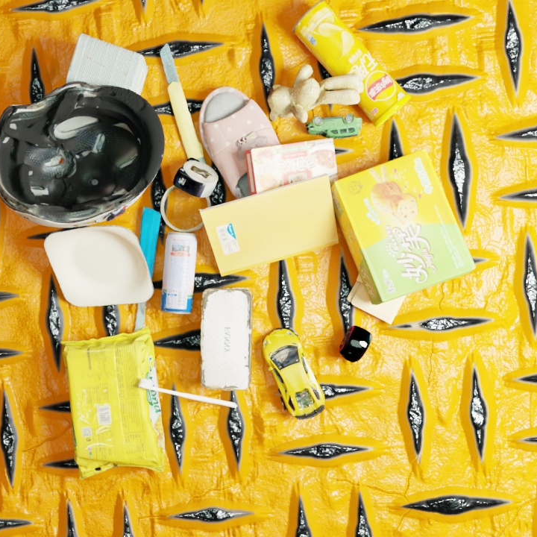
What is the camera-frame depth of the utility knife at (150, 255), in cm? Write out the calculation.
Edges: (152, 208), (141, 328)
Real size across the line of sight: about 20.6 cm
Apparent size = sqrt((152 - 141)^2 + (328 - 208)^2) = 121 px
Focal length: about 680 px
Distance from the camera = focal length * real size / apparent size = 680 * 20.6 / 121 = 115.8 cm
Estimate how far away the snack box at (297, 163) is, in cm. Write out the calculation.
Edges: (247, 172), (335, 159)
Real size across the line of sight: about 14.4 cm
Apparent size = sqrt((335 - 247)^2 + (172 - 159)^2) = 89 px
Distance from the camera = focal length * real size / apparent size = 680 * 14.4 / 89 = 110.0 cm
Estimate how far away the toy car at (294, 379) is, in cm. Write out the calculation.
Edges: (273, 330), (311, 417)
Real size across the line of sight: about 15.8 cm
Apparent size = sqrt((311 - 273)^2 + (417 - 330)^2) = 95 px
Distance from the camera = focal length * real size / apparent size = 680 * 15.8 / 95 = 113.1 cm
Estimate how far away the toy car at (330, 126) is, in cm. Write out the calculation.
Edges: (306, 129), (362, 124)
Real size across the line of sight: about 9.1 cm
Apparent size = sqrt((362 - 306)^2 + (129 - 124)^2) = 56 px
Distance from the camera = focal length * real size / apparent size = 680 * 9.1 / 56 = 110.5 cm
